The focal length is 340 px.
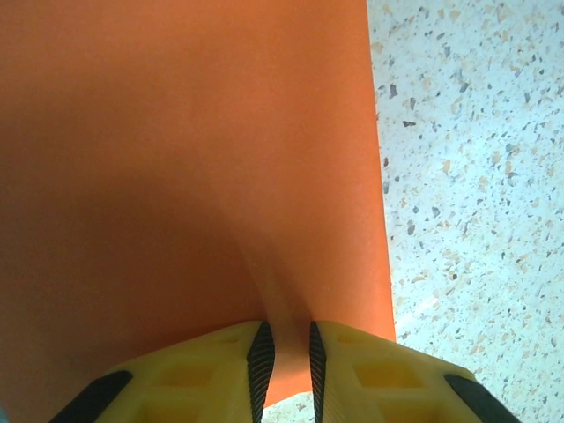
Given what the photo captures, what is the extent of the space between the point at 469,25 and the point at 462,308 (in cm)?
8.9

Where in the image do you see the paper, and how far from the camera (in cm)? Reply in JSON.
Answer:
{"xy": [176, 176], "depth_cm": 7.4}

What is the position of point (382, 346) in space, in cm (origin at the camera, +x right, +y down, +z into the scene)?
(2.1, 2.9, 7.2)

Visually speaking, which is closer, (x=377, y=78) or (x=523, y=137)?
(x=377, y=78)

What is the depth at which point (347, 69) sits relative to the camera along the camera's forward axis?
0.081m

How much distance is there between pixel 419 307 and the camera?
110mm

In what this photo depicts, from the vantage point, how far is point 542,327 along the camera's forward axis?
0.138m

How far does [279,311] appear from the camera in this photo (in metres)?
0.090

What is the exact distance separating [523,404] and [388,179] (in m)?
0.129

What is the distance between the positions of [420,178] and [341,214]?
1.10 inches

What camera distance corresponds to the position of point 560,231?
128 mm

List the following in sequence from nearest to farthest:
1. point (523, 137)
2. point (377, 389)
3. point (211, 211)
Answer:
point (377, 389) < point (211, 211) < point (523, 137)

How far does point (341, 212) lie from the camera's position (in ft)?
0.293

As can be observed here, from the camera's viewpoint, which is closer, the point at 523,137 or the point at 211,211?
the point at 211,211

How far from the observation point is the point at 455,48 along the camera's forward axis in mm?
92

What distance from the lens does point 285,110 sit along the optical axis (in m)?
0.078

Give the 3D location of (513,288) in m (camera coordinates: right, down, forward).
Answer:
(0.086, 0.029, 0.125)

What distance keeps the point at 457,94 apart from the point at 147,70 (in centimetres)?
8.2
